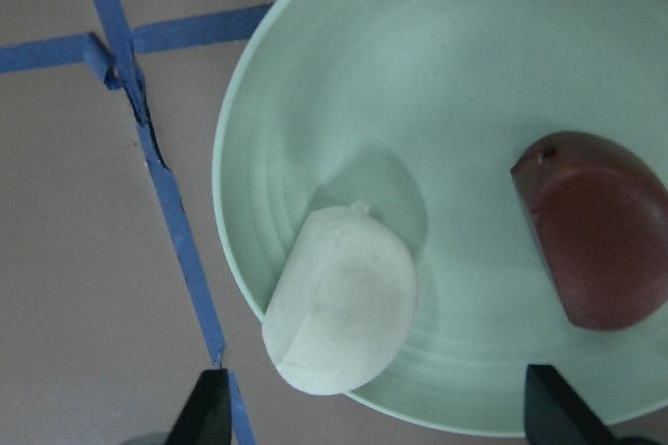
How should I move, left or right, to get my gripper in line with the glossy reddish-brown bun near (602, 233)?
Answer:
Right!
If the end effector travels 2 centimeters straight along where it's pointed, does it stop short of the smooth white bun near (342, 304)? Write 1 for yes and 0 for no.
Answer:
0
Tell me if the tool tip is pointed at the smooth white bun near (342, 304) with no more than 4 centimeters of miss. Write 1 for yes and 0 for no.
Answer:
1
